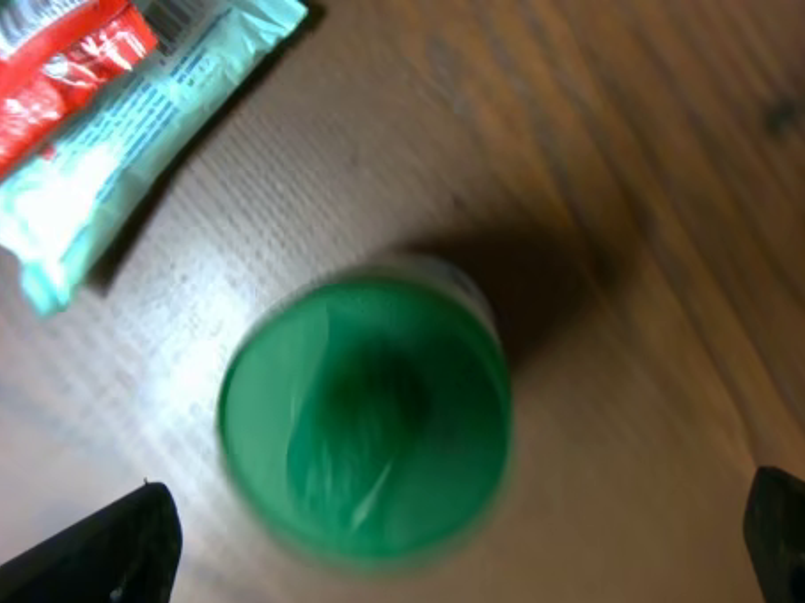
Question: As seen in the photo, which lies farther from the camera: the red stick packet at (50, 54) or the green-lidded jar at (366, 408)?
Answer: The red stick packet is further away.

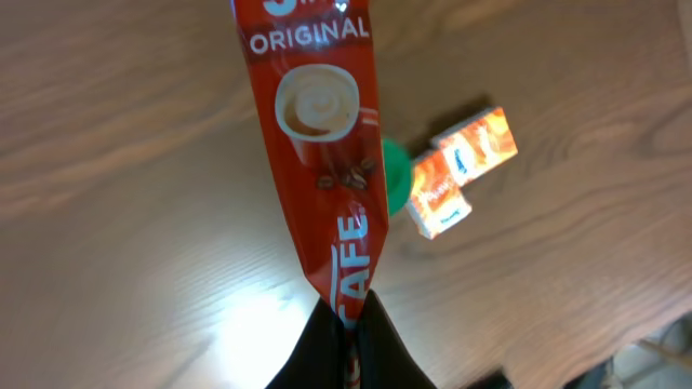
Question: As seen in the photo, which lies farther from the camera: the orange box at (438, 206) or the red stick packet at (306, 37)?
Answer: The orange box is further away.

